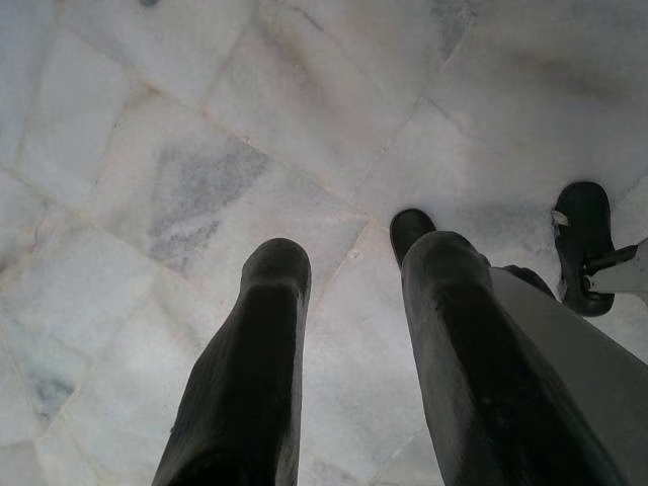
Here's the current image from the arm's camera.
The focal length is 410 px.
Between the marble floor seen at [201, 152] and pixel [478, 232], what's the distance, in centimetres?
Roughly 42.9 cm.

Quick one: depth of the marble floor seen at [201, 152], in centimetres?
Roughly 63.1 cm from the viewpoint.

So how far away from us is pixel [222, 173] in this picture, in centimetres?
About 63.2 cm from the camera.

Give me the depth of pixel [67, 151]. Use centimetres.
Its depth is about 66.1 cm.

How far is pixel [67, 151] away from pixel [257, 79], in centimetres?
Somewhere around 33.4 cm.

